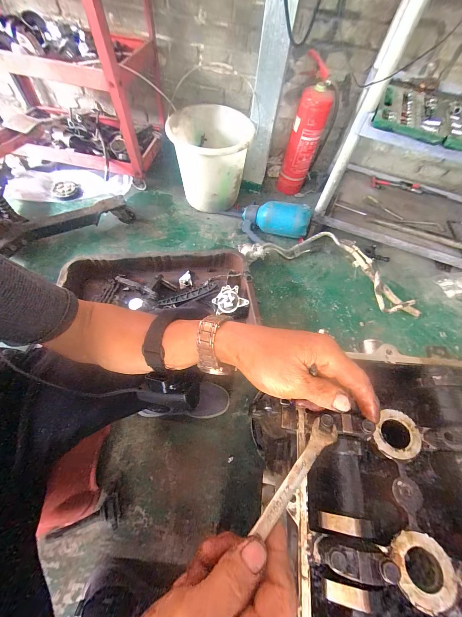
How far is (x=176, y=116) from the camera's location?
89.3 cm

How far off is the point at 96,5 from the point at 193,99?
1.872 ft

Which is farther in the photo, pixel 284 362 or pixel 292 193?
pixel 292 193

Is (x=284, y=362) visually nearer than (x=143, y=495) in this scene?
Yes

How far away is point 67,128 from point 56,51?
1.393 feet

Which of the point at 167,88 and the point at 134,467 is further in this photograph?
the point at 167,88

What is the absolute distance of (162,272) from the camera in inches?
34.37

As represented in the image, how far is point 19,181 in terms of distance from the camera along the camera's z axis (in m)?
1.04

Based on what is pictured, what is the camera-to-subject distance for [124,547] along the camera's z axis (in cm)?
54.2

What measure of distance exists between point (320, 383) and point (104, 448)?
2.198 feet

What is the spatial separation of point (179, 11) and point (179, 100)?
12.59 inches

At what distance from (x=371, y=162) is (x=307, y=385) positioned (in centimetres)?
138.5

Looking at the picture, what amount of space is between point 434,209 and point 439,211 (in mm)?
18

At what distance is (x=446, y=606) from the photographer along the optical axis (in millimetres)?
160

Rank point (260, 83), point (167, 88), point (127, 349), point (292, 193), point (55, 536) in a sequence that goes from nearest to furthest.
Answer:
1. point (127, 349)
2. point (55, 536)
3. point (260, 83)
4. point (167, 88)
5. point (292, 193)

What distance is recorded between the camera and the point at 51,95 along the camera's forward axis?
1107mm

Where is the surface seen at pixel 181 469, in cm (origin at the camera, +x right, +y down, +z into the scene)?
(-13.0, 42.8, 62.8)

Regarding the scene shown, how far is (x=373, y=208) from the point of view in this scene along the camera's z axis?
1006 millimetres

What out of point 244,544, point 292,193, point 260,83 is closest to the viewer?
point 244,544

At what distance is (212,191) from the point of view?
0.99 metres

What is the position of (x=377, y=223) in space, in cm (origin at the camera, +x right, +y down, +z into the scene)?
(59.8, -34.5, 96.4)

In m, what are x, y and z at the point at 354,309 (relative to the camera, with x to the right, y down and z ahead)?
(0.482, 0.003, 0.919)

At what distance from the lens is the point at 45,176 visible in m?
1.09
